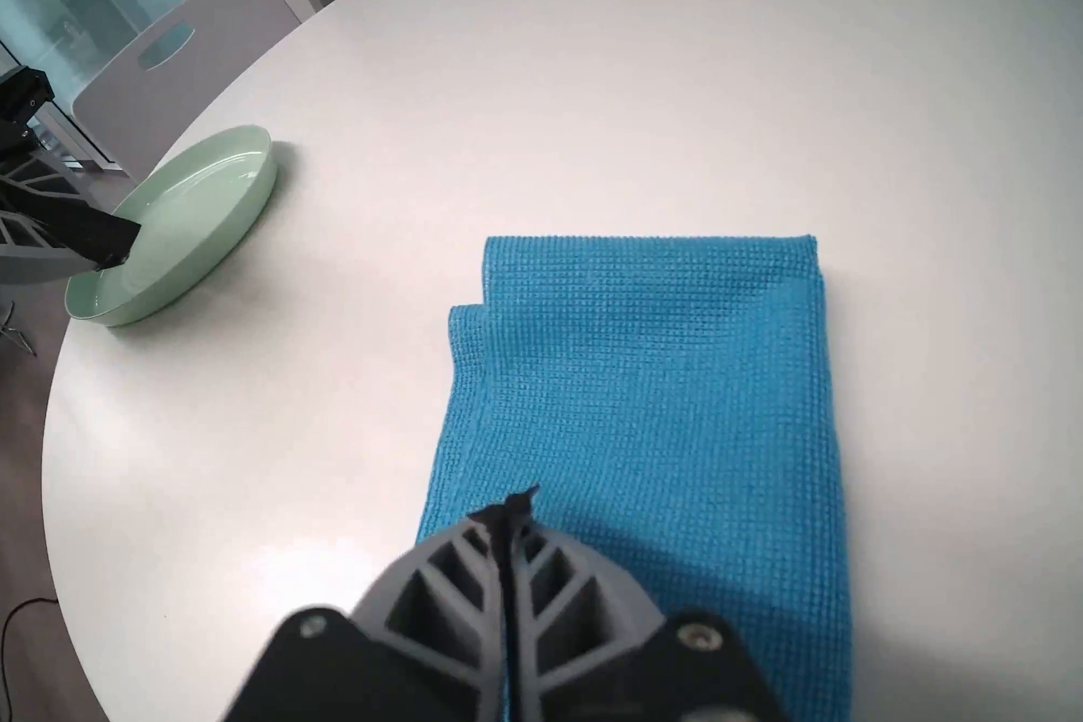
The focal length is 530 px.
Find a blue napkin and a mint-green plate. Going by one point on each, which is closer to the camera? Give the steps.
Blue napkin: at (644, 378), depth: about 15.7 cm
Mint-green plate: at (190, 225), depth: about 35.7 cm
Depths: 15.7 < 35.7
Closer: blue napkin
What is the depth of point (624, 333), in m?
0.161
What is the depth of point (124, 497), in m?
0.230
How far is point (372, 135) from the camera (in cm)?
33.5
